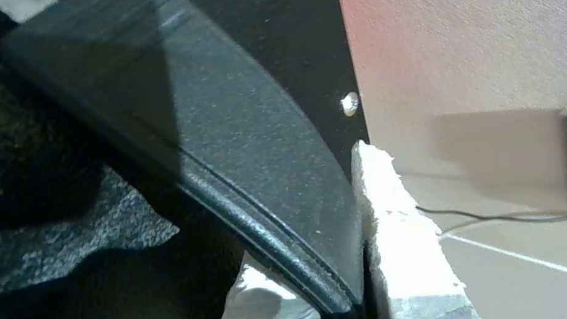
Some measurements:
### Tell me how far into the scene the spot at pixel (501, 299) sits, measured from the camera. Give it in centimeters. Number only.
59

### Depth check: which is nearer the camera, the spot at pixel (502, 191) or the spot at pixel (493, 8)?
spot at pixel (493, 8)

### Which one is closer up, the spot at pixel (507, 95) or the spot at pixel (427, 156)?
spot at pixel (507, 95)

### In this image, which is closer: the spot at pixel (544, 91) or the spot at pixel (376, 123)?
spot at pixel (544, 91)

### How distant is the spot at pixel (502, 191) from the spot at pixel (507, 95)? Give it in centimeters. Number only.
17

